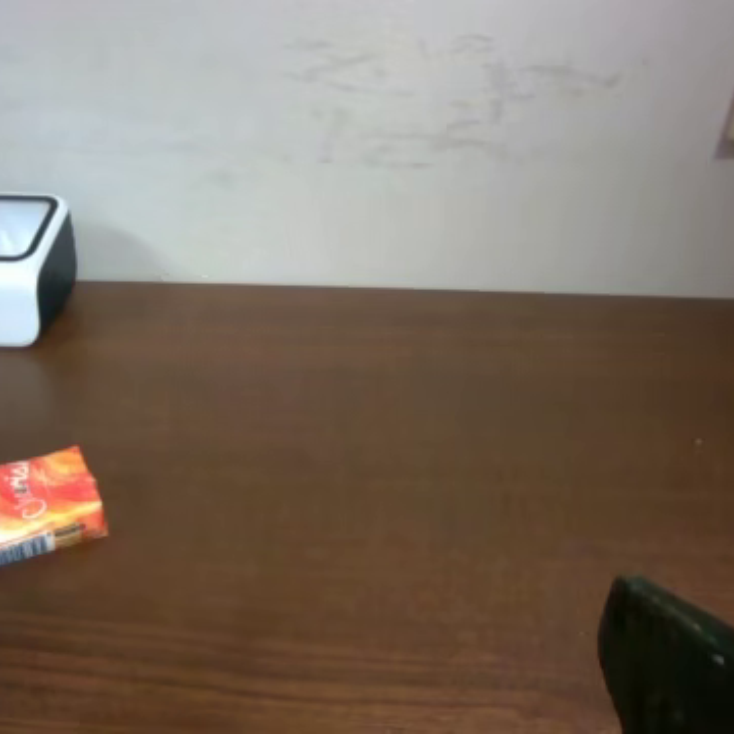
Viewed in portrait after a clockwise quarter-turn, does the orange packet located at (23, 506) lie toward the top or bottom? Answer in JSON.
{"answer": "top"}
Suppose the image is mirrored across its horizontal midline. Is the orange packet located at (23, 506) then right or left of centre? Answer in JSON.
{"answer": "left"}
